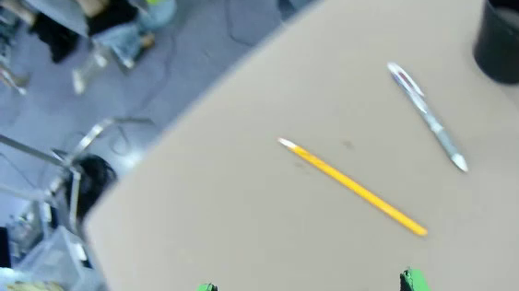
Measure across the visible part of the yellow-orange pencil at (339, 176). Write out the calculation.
True span ≈ 19.0 cm
Endpoints: (281, 138), (426, 234)
Apparent span = sqrt((426 - 281)^2 + (234 - 138)^2) = 174 px
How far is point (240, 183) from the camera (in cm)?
38.8
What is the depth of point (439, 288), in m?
0.300
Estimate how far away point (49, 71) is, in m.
2.244
